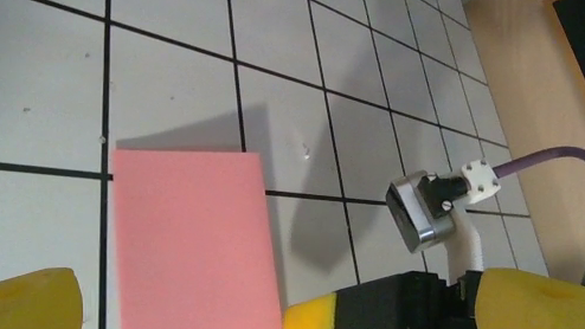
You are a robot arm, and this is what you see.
Give the two-axis move, ignoring depth, that centers the gripper on the pink paper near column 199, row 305. Measure in millimeters. Return JSON. Count right and up as positive. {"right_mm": -42, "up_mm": -135}
What's the approach-axis offset to the pink paper from the fingertips (millimeters)? Return JSON. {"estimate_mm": 119}
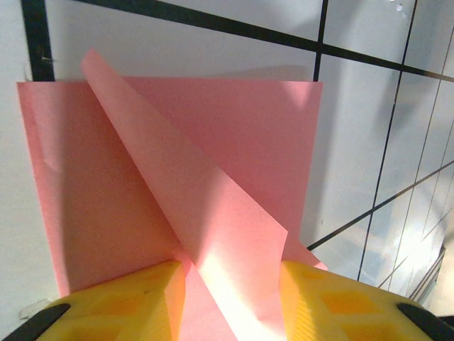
Give the two-axis move, ignoring depth, that centers the gripper on the paper near column 221, row 204. Measure in millimeters. Return JSON. Count right and up as positive. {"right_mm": -3, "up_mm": 28}
